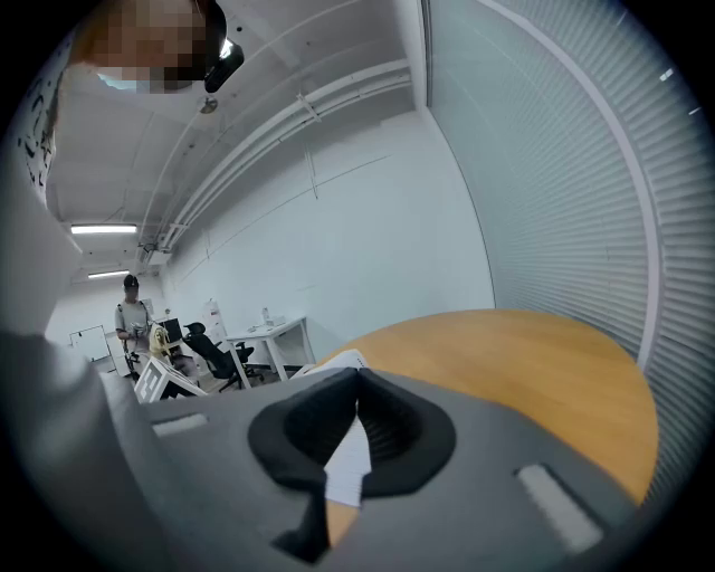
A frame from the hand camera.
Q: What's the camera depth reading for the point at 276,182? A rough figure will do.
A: roughly 1.9 m
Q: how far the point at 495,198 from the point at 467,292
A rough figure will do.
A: roughly 0.9 m
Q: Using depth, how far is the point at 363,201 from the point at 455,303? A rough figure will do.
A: roughly 1.3 m
